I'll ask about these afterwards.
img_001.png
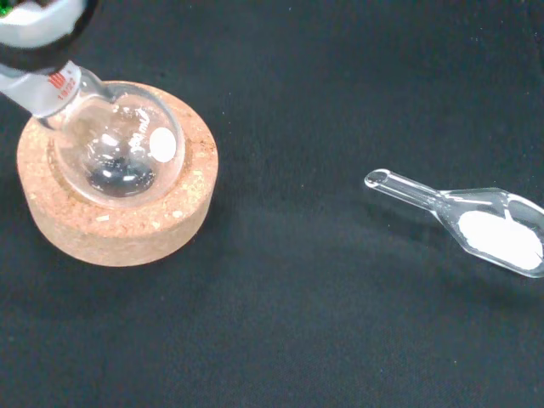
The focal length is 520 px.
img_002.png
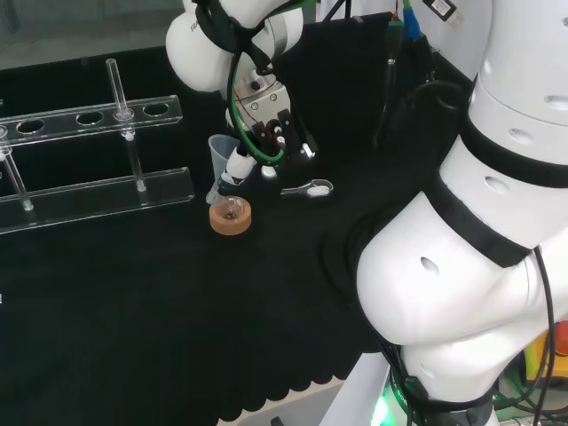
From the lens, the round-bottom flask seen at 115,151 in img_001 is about 19.6 centimetres away.
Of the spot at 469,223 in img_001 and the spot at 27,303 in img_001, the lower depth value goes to the spot at 27,303 in img_001.
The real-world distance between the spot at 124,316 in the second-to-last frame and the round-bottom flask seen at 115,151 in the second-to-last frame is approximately 6.6 centimetres.
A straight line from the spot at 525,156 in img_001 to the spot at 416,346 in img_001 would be 15.2 centimetres long.
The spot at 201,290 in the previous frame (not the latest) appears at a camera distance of 22.2 centimetres.
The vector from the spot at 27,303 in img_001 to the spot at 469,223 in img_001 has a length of 20.5 centimetres.
